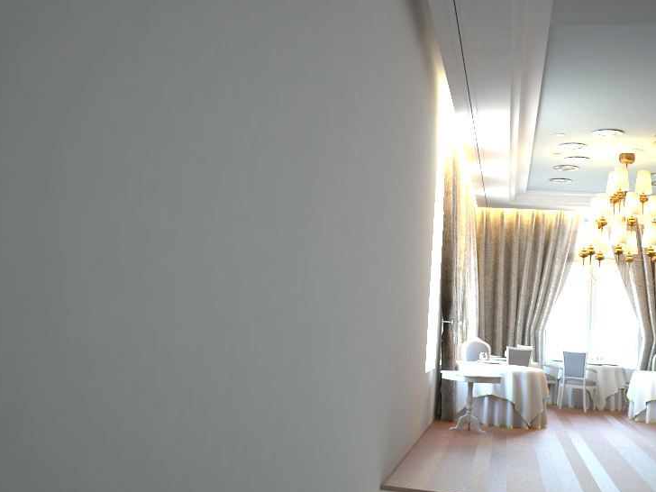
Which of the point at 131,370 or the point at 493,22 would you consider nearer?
the point at 131,370

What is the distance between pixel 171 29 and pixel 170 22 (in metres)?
0.02

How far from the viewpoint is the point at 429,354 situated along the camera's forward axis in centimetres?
1160

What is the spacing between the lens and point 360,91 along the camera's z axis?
512 cm

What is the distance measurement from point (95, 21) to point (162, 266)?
0.74 meters

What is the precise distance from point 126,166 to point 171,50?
0.43m

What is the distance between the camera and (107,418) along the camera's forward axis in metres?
2.04

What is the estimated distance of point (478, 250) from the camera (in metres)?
17.9

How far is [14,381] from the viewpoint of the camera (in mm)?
1635

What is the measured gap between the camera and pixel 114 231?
2.02 metres

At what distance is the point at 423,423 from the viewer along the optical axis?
10255mm

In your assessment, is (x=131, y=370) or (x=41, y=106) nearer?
(x=41, y=106)

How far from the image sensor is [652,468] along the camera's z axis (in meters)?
8.91

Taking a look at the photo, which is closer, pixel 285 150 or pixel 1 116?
pixel 1 116

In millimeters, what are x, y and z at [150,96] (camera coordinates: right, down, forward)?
(-487, -410, 2177)

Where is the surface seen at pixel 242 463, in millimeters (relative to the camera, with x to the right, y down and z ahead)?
(-334, 852, 3139)

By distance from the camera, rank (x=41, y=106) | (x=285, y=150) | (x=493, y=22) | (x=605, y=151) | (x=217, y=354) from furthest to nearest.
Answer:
(x=605, y=151)
(x=493, y=22)
(x=285, y=150)
(x=217, y=354)
(x=41, y=106)

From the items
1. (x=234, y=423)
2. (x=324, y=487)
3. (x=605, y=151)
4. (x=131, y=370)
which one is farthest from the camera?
(x=605, y=151)

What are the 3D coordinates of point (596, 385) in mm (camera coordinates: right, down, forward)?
(5163, 2671, 15576)

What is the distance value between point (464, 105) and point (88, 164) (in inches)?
329

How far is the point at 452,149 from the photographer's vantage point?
38.4ft

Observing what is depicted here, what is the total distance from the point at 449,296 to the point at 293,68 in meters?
8.78

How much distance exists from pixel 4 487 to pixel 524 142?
1156 centimetres
